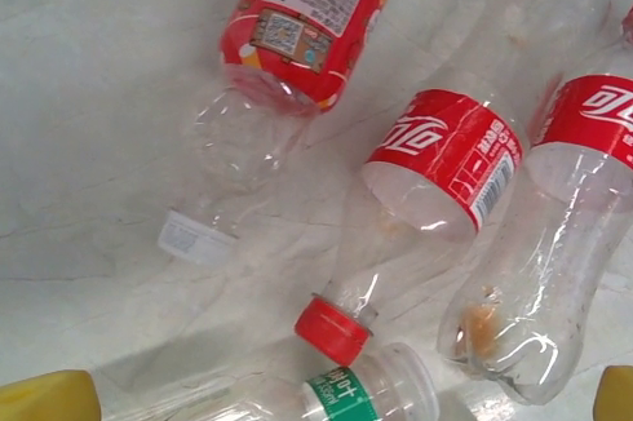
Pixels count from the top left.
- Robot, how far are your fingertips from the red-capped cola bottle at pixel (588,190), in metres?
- 0.193 metres.
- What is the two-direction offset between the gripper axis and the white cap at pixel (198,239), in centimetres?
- Left by 6.0 centimetres, then down by 3.3 centimetres.
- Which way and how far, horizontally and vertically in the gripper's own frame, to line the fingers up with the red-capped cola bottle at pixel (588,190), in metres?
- Right by 0.118 metres, then down by 0.027 metres.
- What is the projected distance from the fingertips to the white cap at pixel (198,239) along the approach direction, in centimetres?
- 11.5 centimetres.
